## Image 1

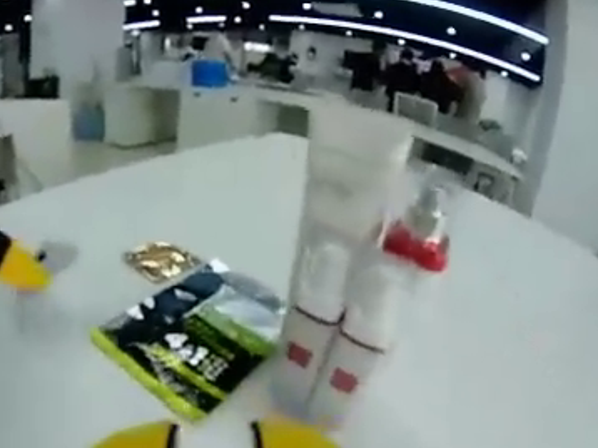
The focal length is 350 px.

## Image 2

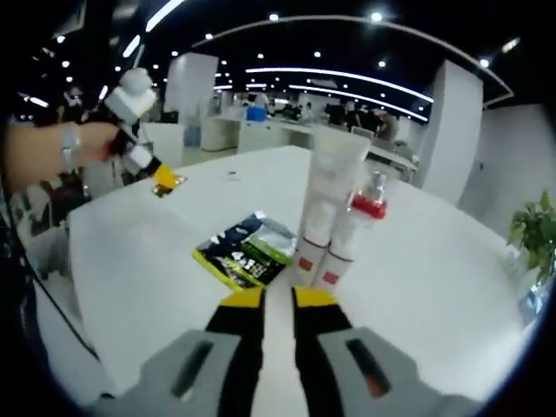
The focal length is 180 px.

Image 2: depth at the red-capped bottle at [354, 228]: 0.5 feet
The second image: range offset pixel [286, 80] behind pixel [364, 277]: 13.3 feet
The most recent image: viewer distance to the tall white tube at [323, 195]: 0.6 feet
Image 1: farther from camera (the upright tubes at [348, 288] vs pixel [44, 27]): Pixel [44, 27]
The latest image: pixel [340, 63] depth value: 10.4 feet
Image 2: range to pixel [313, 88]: 13.7 feet
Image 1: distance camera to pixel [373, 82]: 13.4 feet
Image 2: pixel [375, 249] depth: 1.0 feet
